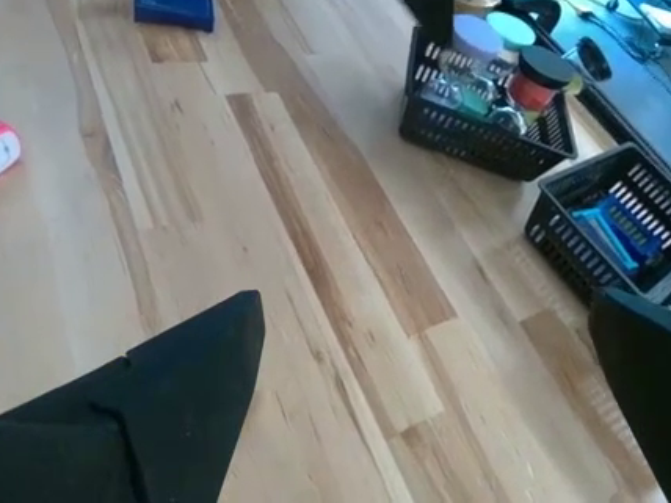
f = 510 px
<question>What's the fingertip-to-target distance if the target is the pale blue lid at [516, 33]? Give it in centimeters.</question>
<answer>36.0 centimeters.</answer>
<question>What's the fingertip-to-target distance if the target is the small blue block at [168, 7]? Give it in centimeters.</question>
<answer>40.8 centimeters.</answer>
